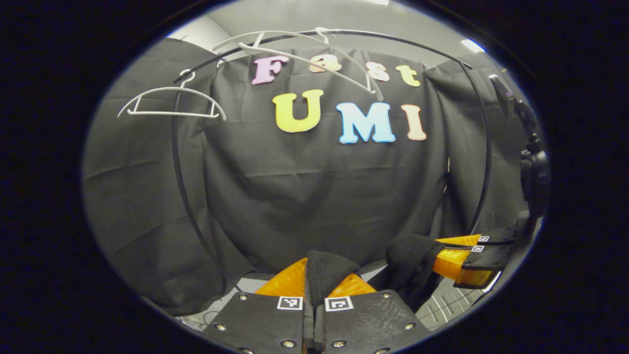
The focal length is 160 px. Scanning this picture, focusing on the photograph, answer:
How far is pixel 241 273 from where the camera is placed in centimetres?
94.8

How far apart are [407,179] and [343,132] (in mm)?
553

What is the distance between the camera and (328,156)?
894 millimetres

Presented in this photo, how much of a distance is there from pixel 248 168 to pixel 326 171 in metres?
0.463

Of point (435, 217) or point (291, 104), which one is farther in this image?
point (435, 217)

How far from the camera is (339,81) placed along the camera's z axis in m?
0.865

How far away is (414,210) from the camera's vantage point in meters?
1.027

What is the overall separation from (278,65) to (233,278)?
74.76 inches

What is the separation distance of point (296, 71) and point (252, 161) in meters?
0.807

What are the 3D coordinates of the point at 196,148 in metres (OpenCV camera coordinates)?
(-0.749, -0.222, 0.785)

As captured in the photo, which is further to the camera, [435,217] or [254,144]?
[435,217]

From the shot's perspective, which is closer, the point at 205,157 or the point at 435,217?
the point at 205,157

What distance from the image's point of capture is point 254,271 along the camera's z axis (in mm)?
1061

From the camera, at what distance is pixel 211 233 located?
32.86 inches

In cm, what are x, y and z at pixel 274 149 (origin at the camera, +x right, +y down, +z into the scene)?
(-22.9, -19.5, 89.3)

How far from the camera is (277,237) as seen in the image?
3.149 ft

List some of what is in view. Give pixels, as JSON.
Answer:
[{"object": "black curved rail", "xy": [178, 163]}, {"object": "garment", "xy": [324, 275]}]

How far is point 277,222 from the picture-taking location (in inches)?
36.65
